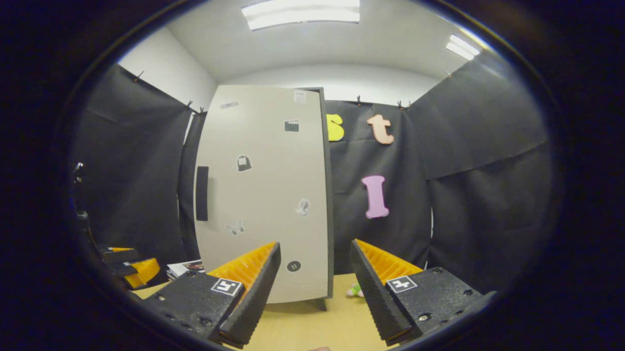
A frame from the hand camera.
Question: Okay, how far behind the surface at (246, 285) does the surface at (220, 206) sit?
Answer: Something like 11.6 inches.

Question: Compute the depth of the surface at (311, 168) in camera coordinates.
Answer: About 19.0 inches.

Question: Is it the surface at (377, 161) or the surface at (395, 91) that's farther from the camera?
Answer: The surface at (395, 91) lies farther out.

